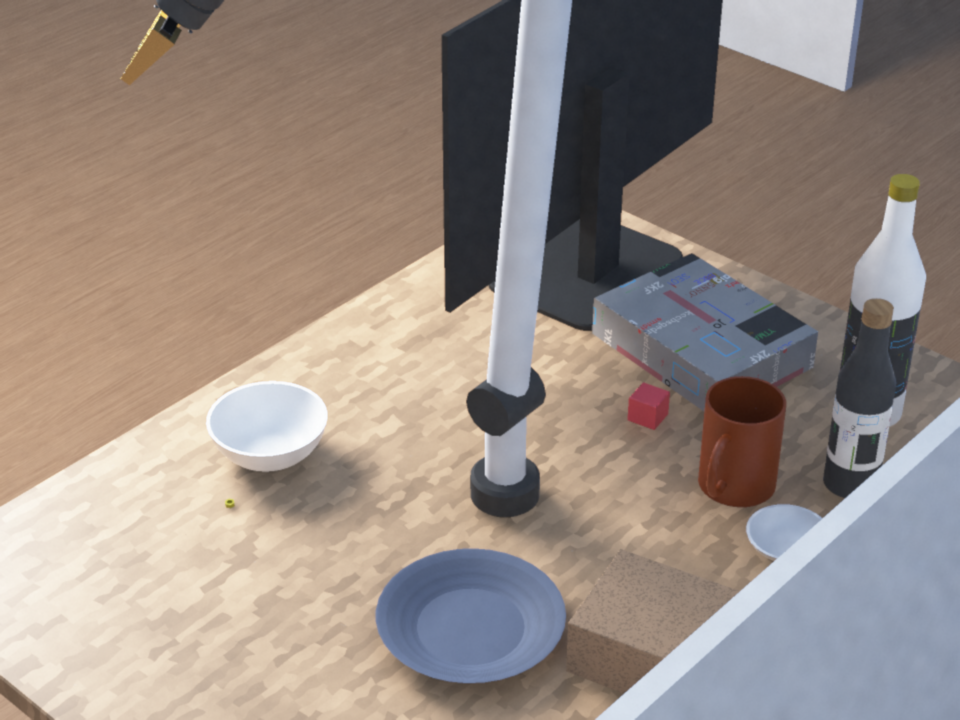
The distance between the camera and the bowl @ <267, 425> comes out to 2.04 m.
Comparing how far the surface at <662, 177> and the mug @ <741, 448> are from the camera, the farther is the surface at <662, 177>.
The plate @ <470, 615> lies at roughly 1.81 m from the camera.
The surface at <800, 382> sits 2.12 m from the camera.
